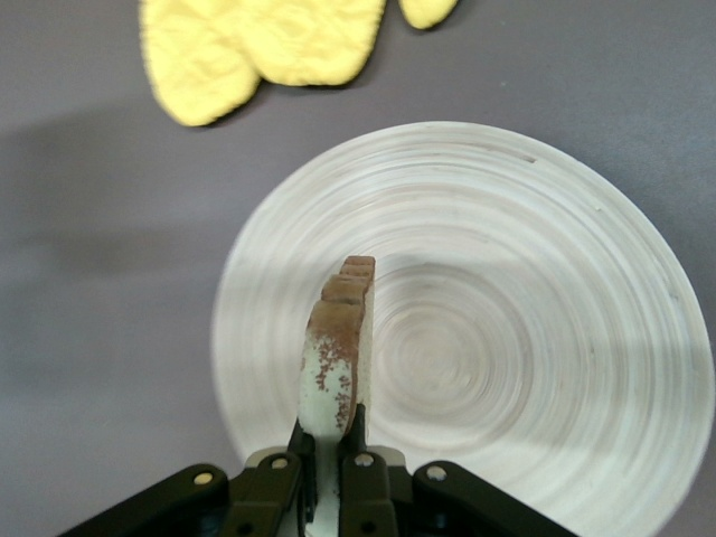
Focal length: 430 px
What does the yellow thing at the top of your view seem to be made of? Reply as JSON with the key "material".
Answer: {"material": "fabric"}
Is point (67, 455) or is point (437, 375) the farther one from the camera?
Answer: Point (67, 455).
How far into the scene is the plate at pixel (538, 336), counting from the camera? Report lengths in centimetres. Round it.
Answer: 27 cm.
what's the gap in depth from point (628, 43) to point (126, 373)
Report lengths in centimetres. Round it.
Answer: 14 cm.
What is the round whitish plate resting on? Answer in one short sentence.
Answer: The plate is resting on a flat grey surface.
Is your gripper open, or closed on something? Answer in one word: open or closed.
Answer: Closed
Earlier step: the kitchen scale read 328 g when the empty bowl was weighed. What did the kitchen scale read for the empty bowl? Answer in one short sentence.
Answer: The scale read 328 g for the empty bowl.
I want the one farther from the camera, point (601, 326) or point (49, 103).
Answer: Point (49, 103).
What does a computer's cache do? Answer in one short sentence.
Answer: A cache keeps recently or often used data close at hand so it can be reached faster.
